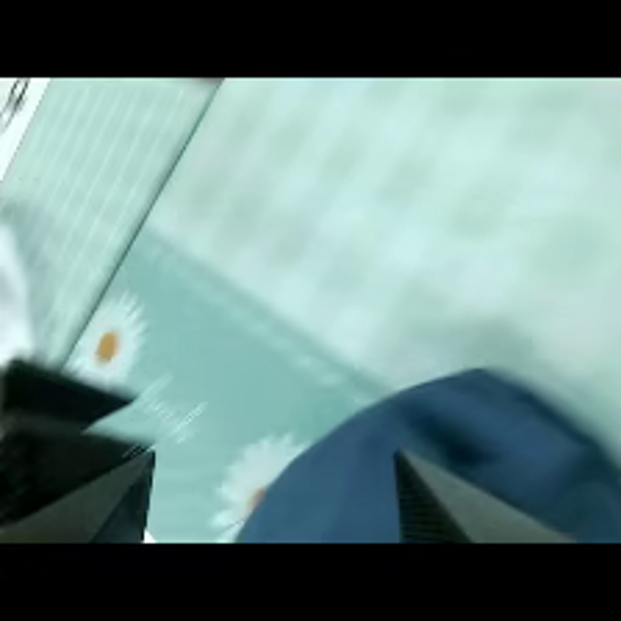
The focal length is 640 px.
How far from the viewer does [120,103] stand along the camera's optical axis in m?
0.833

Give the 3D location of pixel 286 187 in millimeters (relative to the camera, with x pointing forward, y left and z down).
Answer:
(596, -16, -148)

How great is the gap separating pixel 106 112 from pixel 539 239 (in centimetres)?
63.1

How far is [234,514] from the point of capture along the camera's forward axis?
54.3cm

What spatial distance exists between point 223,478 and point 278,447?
66 millimetres

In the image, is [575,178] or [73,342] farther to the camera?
[73,342]

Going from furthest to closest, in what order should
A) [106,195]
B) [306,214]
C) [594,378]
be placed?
[106,195]
[306,214]
[594,378]

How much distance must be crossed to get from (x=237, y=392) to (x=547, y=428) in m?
0.273

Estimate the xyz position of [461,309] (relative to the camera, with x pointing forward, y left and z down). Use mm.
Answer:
(451, -136, -26)

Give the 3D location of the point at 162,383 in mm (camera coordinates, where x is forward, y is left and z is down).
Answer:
(644, 109, 40)

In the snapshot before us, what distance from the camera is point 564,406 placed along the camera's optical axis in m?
0.391

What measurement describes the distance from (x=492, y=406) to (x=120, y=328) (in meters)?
0.438

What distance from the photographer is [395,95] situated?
53.8cm

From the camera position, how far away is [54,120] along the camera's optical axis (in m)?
0.949

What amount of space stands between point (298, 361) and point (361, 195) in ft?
0.492

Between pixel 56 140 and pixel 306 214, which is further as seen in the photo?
pixel 56 140

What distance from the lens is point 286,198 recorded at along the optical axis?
592mm

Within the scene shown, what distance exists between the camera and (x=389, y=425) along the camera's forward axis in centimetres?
42.8

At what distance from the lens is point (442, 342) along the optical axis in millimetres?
455

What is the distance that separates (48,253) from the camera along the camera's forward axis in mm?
859

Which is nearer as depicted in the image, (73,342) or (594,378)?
(594,378)

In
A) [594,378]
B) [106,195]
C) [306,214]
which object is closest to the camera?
[594,378]

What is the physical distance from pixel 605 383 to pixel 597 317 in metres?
0.042
